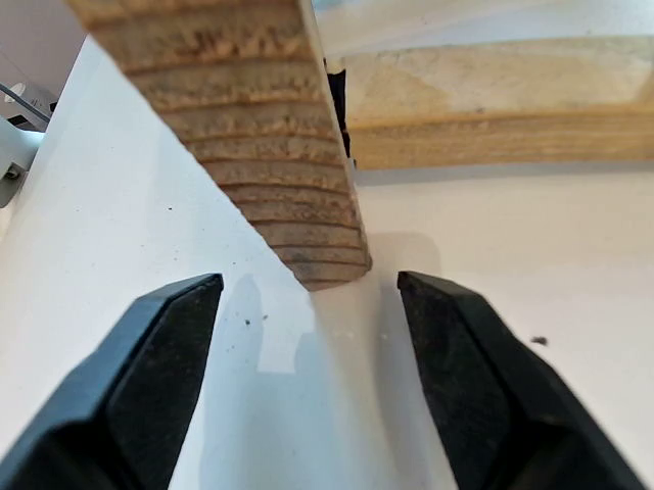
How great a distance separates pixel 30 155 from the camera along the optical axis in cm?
19.0

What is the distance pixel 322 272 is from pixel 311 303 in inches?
0.62

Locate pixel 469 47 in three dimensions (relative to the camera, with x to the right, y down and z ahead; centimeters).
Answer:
(4.9, -7.1, 10.3)

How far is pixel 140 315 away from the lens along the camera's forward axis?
0.068 metres

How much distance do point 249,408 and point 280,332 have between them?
25 millimetres

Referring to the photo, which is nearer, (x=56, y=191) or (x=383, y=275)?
(x=383, y=275)

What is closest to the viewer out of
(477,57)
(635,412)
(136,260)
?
(635,412)

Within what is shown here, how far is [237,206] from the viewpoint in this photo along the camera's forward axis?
7.2 cm

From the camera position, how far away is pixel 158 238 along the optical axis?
0.139 meters

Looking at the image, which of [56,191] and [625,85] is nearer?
[625,85]

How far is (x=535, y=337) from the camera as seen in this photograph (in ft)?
0.293

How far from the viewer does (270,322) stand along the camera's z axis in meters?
0.111

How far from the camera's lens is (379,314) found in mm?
104

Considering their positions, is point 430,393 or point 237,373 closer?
point 430,393

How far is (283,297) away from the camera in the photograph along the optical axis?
114 mm

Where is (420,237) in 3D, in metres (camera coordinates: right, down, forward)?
(0.036, -0.009, 0.111)

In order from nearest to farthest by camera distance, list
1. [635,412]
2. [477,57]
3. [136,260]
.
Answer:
[635,412] → [477,57] → [136,260]

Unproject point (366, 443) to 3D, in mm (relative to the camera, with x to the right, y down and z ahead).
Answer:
(13, 50, 87)

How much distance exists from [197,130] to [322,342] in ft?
0.239

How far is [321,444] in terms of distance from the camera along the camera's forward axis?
0.292 ft

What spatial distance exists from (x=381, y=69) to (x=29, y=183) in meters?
0.210

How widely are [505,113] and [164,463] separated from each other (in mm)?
129

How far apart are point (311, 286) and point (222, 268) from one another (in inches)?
1.58
